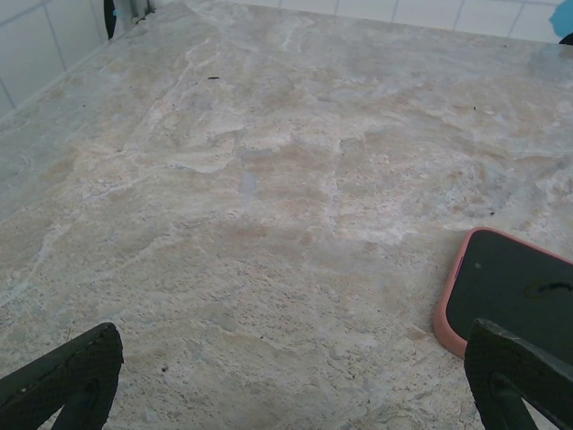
Distance of the spot at (107, 383) from the lens in inches? 3.5 inches or so.
Distance of the spot at (20, 271) from the lens in inches? 6.4 inches or so.
Distance of the pink-cased phone seen at (519, 281) from the lens in inches? 6.4 inches or so.
Distance of the spot at (381, 380) from the lens in inches? 5.4 inches or so.
